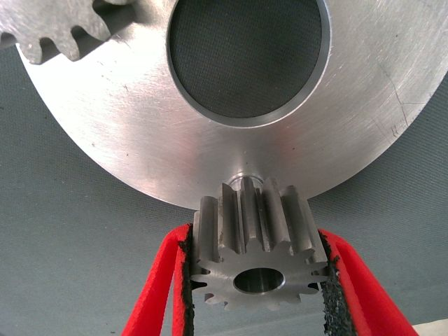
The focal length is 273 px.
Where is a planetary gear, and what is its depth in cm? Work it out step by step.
Position in the image: (258, 263)
Edge pixels: (193, 241), (321, 243)
Span in the image = sqrt((321 - 193)**2 + (243 - 241)**2) = 128 px
True span ~ 3.7 cm
Distance = focal length * true span / span in the image = 273 * 3.7 / 128 = 7.9 cm
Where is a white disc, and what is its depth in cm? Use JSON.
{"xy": [105, 134], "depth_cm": 9.4}
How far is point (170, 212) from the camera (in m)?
0.13
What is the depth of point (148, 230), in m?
0.13
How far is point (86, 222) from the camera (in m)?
0.13
